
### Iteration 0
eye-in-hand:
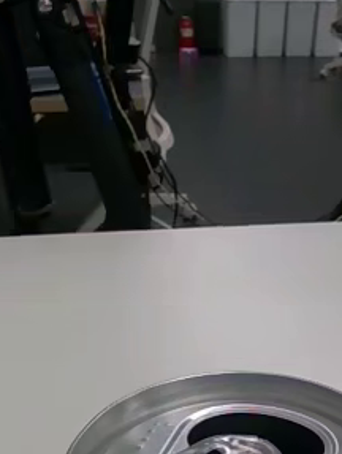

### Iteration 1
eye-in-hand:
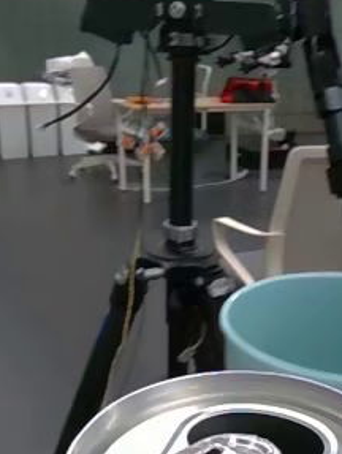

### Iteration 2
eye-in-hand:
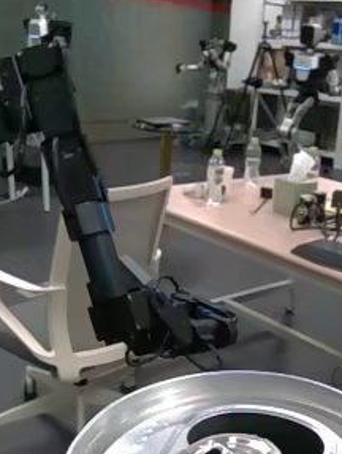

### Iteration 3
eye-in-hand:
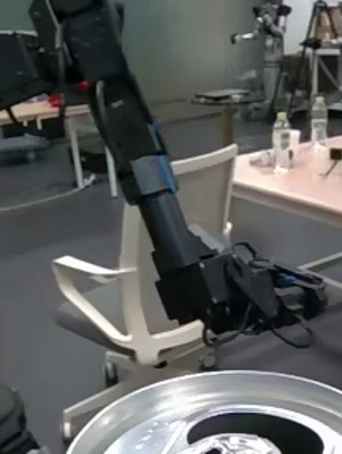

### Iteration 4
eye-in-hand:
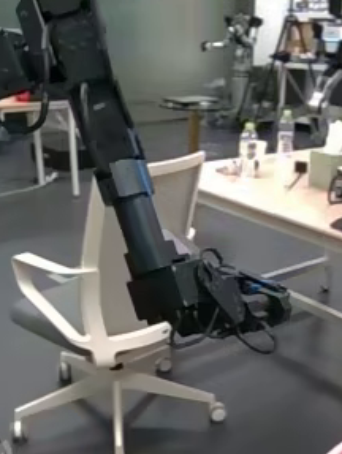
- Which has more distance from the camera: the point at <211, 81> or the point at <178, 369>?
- the point at <211, 81>
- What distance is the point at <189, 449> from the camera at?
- approximately 78.6 in
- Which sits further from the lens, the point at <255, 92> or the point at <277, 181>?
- the point at <255, 92>
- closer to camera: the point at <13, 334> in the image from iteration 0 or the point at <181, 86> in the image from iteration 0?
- the point at <13, 334> in the image from iteration 0
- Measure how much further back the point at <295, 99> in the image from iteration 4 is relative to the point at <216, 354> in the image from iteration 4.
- approximately 196.5 in
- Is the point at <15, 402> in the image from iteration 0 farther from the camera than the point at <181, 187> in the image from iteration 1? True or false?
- false
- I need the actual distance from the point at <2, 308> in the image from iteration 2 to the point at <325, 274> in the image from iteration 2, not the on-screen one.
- approximately 38.2 in
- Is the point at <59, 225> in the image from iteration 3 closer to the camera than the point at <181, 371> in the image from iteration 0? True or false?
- false
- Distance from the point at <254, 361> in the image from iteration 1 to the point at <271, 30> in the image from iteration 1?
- approximately 18.9 in
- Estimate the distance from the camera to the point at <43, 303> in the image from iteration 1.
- approximately 123.4 in
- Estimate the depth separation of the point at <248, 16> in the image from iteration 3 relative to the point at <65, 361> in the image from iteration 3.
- approximately 218.2 in
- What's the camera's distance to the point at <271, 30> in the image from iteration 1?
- approximately 28.3 in
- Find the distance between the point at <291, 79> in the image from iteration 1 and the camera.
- approximately 290.1 in
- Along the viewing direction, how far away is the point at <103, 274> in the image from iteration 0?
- approximately 15.1 in
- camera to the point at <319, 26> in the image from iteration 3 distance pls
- approximately 271.1 in
